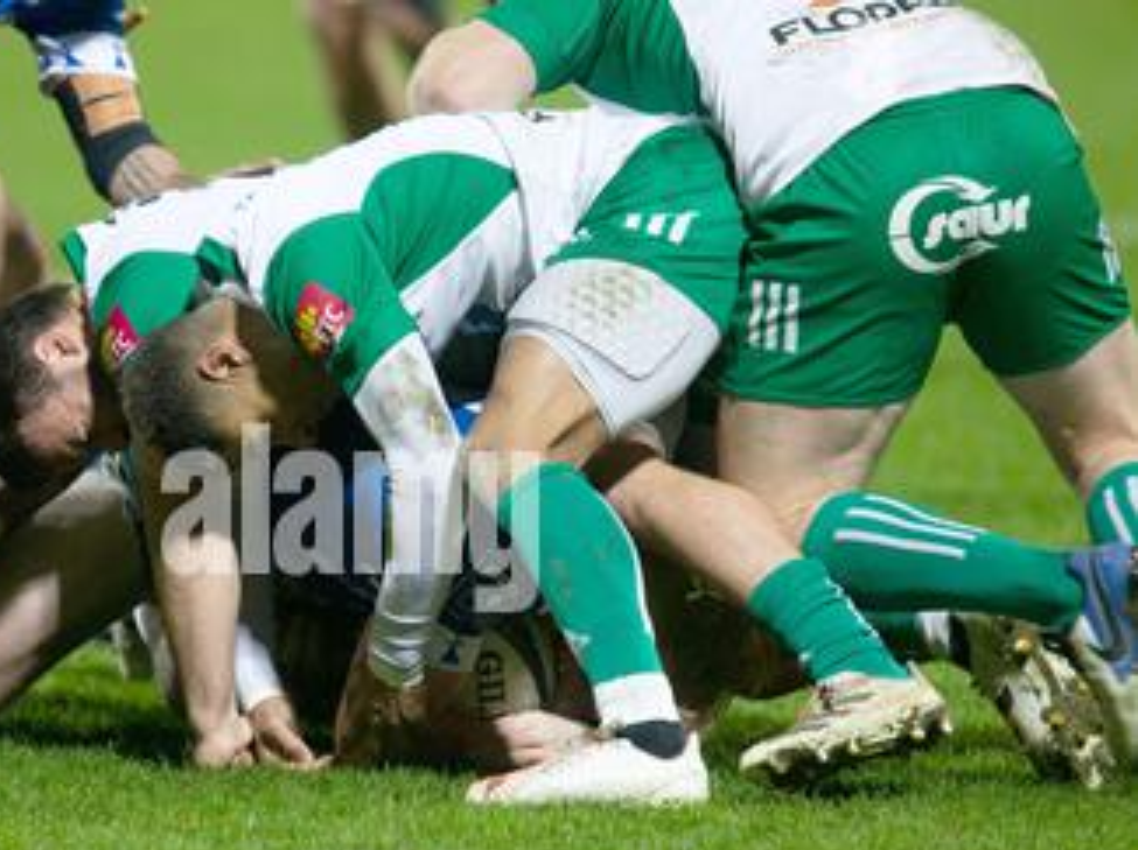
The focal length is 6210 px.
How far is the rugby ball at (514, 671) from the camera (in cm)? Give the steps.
Edges: (516, 616), (516, 713)
True span ≈ 18.4 cm
Span in the image = 713 − 616 = 97 px
Distance = focal length × true span ÷ span in the image = 6210 × 18.4 ÷ 97 = 1178.0 cm
